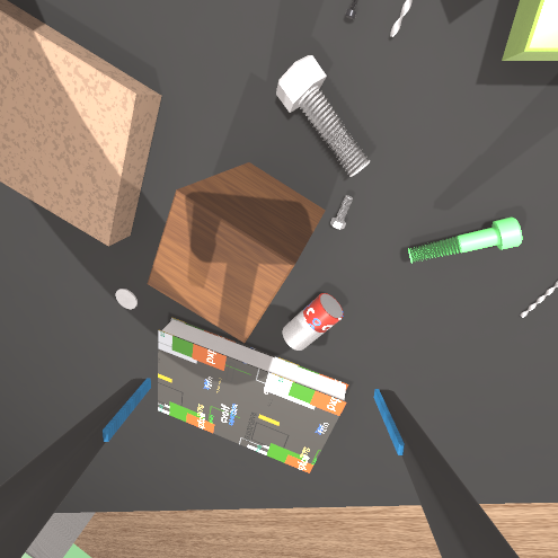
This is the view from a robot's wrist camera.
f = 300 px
<question>Which one is less deep in the scene, the block at (x=232, y=246) or the spot at pixel (x=302, y=259)?</question>
<answer>Should be the block at (x=232, y=246).</answer>
<question>I'd like the distance from the camera to the bolt at (x=342, y=213). Answer in millimetres.</question>
<answer>I'd estimate 211 mm.</answer>
<question>Under 100 mm from the camera, the battery at (x=312, y=321)?</question>
<answer>No</answer>
<question>How far from the camera would you say the spot at pixel (x=377, y=271) is? Answer in millimetres.</question>
<answer>It's roughly 231 mm from the lens.</answer>
<question>Compute the depth of the spot at pixel (x=362, y=416) in camera coordinates. Answer in millimetres.</question>
<answer>The spot at pixel (x=362, y=416) sits about 311 mm away.</answer>
<question>I need to know which of the spot at pixel (x=161, y=52) and the spot at pixel (x=476, y=383) is farther from the camera.</question>
<answer>The more distant is the spot at pixel (x=476, y=383).</answer>
<question>What's the depth of the spot at pixel (x=342, y=326) in this frame? Answer in millimetres.</question>
<answer>Approximately 265 mm.</answer>
